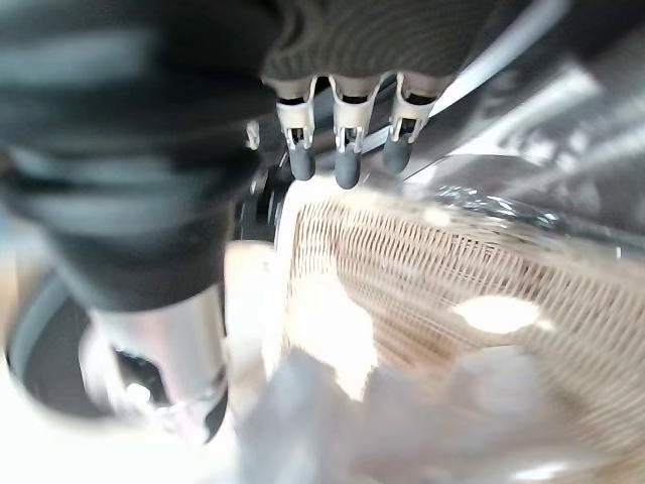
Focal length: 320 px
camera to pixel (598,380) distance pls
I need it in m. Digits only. 0.243
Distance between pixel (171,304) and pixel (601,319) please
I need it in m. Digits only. 0.305
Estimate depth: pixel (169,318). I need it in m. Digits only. 0.069
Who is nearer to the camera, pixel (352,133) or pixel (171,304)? pixel (171,304)
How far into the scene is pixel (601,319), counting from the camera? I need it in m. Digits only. 0.239
